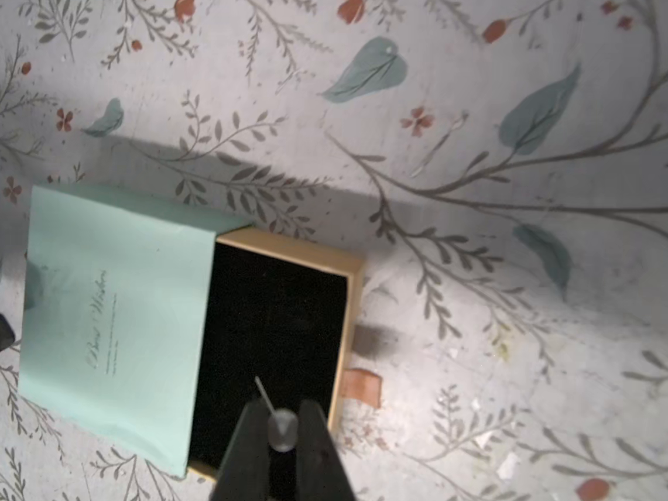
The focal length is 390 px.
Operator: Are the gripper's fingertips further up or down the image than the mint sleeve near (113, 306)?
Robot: down
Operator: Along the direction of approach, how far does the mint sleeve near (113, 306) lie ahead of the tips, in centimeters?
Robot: ~5.9 centimeters
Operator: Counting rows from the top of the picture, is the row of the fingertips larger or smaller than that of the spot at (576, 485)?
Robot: smaller
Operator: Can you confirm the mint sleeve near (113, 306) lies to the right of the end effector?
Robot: no
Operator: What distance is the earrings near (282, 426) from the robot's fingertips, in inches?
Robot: ~0.5 inches
